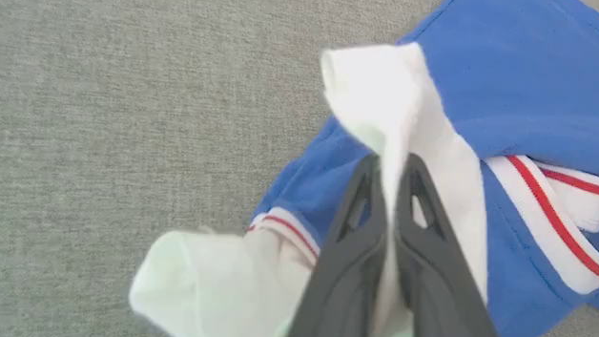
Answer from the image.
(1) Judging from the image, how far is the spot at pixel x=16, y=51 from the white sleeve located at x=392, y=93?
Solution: 6.1 inches.
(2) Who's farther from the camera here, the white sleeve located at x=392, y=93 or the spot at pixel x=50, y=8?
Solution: The spot at pixel x=50, y=8.
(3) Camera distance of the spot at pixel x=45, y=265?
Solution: 6.9 inches.
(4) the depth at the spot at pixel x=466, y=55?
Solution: 9.9 inches.
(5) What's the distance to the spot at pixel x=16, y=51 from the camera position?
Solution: 7.5 inches.
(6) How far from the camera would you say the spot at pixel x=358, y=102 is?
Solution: 3.9 inches.
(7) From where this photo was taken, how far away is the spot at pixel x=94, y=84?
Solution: 7.6 inches.
